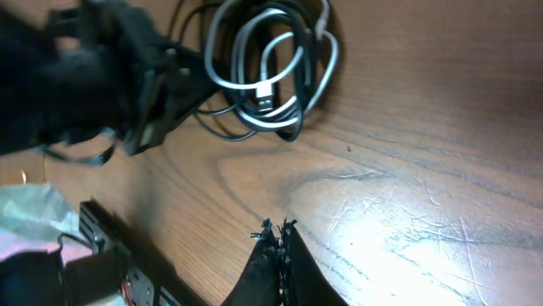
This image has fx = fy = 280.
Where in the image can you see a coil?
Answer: (271, 72)
